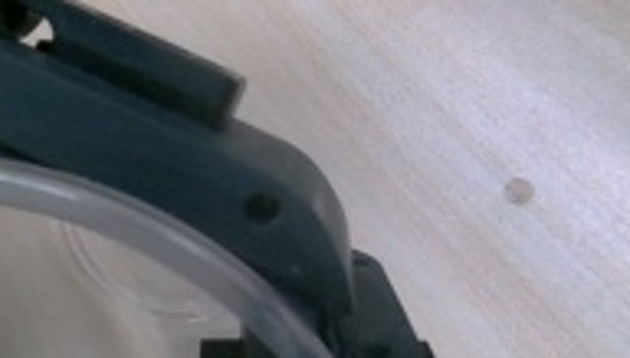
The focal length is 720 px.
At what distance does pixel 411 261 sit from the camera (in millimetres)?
168

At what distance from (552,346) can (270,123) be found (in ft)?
0.313

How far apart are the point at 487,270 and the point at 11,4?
0.122m

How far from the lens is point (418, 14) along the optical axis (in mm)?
197

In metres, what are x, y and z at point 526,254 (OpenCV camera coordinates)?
(0.045, 0.017, 0.159)

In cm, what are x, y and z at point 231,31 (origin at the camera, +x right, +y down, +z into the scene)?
(-2.6, -4.5, 22.4)

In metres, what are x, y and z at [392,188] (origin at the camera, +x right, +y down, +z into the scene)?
(0.018, 0.003, 0.178)

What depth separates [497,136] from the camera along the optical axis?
6.82 inches

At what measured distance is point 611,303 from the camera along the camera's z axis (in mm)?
148

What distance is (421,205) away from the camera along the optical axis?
0.569 feet

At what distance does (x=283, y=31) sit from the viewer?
0.705ft

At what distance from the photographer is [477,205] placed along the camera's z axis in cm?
16.8

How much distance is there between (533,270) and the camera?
156 mm

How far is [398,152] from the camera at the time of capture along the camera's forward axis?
182 mm
